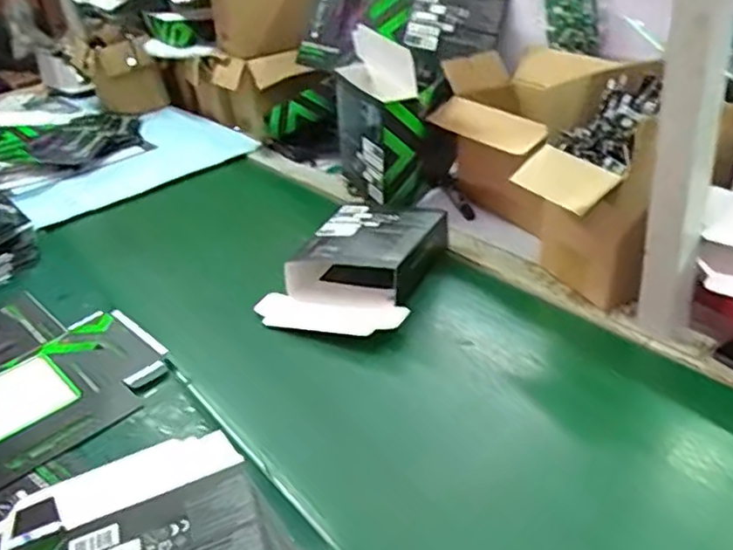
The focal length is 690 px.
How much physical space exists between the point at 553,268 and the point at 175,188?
0.714 m

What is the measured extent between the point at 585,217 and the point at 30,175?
3.286 ft

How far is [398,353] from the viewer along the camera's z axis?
2.648 feet

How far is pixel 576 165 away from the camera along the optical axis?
767mm

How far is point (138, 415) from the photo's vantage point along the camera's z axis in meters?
0.729

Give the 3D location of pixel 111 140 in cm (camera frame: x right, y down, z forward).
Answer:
(-51.0, -26.8, 137.0)

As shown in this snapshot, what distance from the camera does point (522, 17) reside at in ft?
3.644

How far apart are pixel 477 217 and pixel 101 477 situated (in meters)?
0.668

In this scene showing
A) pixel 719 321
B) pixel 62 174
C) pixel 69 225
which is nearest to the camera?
pixel 719 321

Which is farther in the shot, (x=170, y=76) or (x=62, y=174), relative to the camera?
(x=170, y=76)

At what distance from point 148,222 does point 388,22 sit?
55.0 cm

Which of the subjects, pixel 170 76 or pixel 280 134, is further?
pixel 170 76

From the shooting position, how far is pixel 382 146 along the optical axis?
1041 mm

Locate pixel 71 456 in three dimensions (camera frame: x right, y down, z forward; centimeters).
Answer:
(-29.7, 18.2, 68.7)

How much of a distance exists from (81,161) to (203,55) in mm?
383

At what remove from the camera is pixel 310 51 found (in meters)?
1.312

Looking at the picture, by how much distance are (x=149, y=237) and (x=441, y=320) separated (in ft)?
1.981

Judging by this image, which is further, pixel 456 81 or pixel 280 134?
pixel 280 134

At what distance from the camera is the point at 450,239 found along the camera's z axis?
0.994 m

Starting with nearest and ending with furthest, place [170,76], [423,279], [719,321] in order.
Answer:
[719,321]
[423,279]
[170,76]

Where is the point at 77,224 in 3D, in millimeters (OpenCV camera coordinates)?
(-478, -83, 1132)

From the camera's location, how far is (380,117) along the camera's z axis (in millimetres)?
1053

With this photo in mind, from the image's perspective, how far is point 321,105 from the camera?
4.337ft
